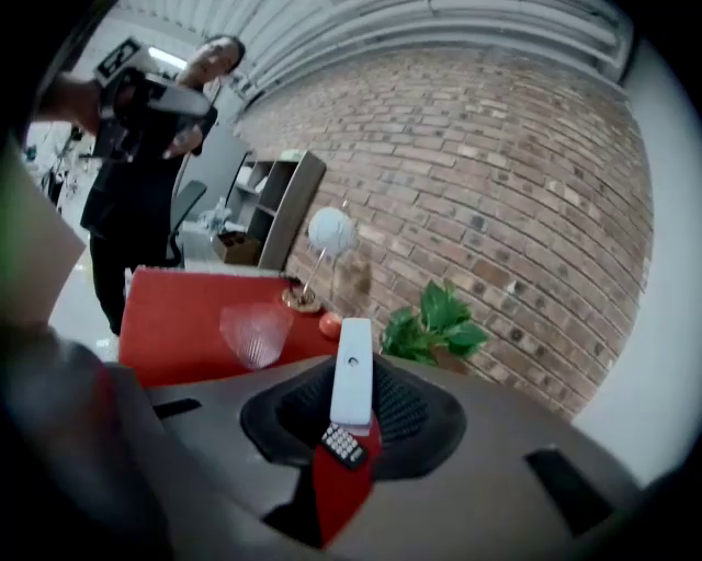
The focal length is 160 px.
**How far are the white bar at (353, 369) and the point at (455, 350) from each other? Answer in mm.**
333

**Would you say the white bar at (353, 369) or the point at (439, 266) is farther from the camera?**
point at (439, 266)

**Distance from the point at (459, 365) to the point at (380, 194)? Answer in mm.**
651

